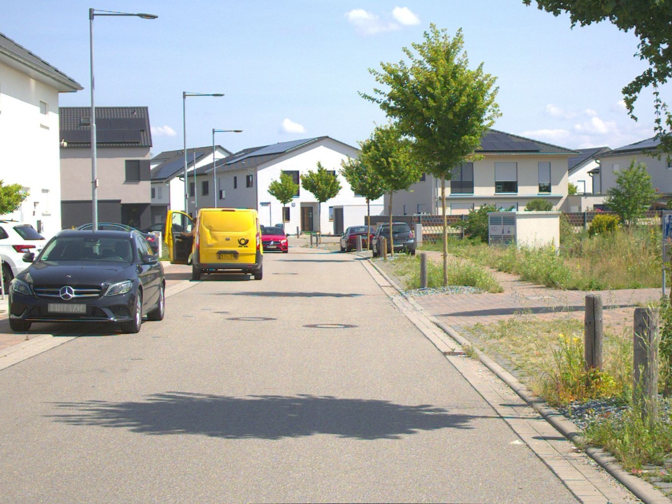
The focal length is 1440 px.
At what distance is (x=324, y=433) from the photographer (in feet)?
35.2

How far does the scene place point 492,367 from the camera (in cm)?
1561

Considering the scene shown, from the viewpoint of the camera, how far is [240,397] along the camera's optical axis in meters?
12.8

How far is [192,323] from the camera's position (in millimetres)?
22480

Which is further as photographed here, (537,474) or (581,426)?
(581,426)

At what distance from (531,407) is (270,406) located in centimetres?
222

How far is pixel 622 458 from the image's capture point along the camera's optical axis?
29.9 feet

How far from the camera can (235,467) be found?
9071mm

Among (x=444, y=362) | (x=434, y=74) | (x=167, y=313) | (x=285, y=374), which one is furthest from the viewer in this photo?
(x=434, y=74)

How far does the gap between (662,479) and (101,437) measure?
4073 millimetres

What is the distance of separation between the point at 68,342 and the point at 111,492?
10897 mm

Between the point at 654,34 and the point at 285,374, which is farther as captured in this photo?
the point at 285,374

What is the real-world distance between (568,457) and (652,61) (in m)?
3.44

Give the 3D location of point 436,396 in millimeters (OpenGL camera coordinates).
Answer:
(902, -1297, -12959)

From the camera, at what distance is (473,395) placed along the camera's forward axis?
42.8 feet

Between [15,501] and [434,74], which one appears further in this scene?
[434,74]

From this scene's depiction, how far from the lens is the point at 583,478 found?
8.76 metres

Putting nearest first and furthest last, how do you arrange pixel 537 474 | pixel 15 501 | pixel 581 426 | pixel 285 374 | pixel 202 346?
pixel 15 501
pixel 537 474
pixel 581 426
pixel 285 374
pixel 202 346

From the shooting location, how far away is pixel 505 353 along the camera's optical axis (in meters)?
16.9

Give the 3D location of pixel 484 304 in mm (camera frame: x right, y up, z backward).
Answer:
(2806, -987, -27257)

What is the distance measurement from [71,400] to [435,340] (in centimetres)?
769

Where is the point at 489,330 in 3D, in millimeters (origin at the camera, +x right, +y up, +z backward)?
(2179, -1104, -20393)

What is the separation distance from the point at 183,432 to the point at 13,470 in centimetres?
198
